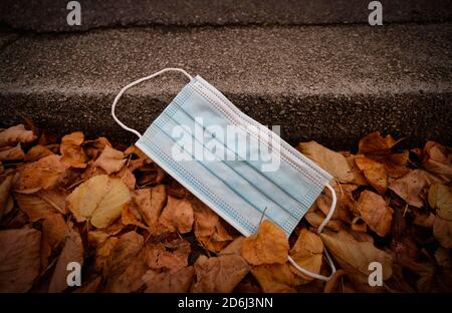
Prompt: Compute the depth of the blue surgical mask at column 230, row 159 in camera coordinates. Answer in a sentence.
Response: Relative to the camera, the blue surgical mask at column 230, row 159 sits at a depth of 36.1cm.

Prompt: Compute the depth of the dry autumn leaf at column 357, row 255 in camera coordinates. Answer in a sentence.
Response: Relative to the camera, the dry autumn leaf at column 357, row 255 sits at a depth of 32.2cm.

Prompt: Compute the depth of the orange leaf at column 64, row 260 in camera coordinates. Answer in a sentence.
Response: Relative to the camera, the orange leaf at column 64, row 260 sits at a depth of 31.8cm.

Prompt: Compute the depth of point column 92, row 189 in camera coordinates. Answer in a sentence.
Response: Relative to the camera, point column 92, row 189 sits at a depth of 35.1cm.

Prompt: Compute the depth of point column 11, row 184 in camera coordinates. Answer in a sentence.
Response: Relative to the camera, point column 11, row 184 sits at a depth of 35.6cm.

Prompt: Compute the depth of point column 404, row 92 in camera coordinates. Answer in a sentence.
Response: Relative to the camera, point column 404, row 92 sits at a depth of 37.6cm.

